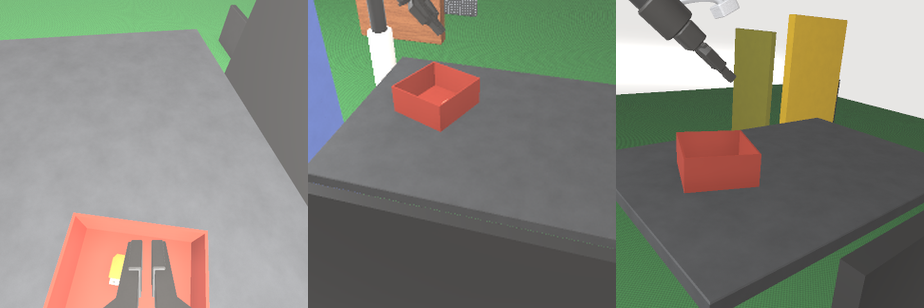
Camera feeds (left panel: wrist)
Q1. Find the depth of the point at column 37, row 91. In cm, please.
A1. 46.1 cm.

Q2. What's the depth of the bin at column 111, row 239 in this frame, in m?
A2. 0.314 m.

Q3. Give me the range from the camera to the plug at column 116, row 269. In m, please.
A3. 0.286 m.

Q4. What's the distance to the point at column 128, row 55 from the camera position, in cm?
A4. 55.3 cm.

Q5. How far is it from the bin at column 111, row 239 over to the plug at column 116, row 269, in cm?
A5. 4.3 cm.

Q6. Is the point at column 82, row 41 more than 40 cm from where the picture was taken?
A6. Yes.

